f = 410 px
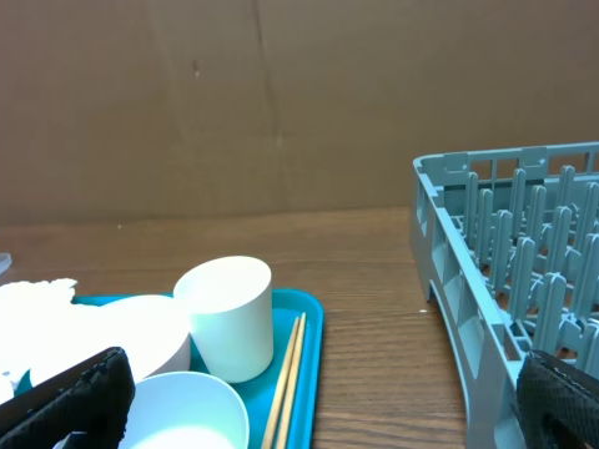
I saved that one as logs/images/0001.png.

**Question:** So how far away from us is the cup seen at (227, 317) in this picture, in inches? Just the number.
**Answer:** 11.4

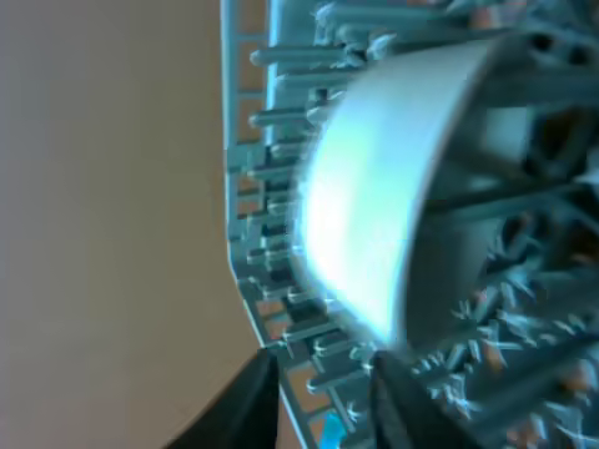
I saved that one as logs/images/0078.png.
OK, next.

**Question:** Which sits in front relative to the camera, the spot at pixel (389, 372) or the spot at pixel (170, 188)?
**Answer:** spot at pixel (389, 372)

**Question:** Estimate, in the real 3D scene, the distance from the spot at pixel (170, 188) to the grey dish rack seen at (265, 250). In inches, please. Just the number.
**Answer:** 5.5

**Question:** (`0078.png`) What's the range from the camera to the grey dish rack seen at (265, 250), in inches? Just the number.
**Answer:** 19.3

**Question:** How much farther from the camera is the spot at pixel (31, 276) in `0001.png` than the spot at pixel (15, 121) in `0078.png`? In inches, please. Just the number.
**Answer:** 7.3

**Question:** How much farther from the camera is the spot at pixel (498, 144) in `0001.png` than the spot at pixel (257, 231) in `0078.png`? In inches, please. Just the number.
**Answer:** 3.1

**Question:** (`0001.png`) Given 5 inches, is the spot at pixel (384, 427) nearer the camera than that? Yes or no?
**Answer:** no

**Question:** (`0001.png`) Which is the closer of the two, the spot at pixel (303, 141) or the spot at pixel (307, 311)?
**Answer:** spot at pixel (307, 311)

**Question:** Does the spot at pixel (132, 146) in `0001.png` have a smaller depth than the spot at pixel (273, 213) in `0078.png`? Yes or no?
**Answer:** no

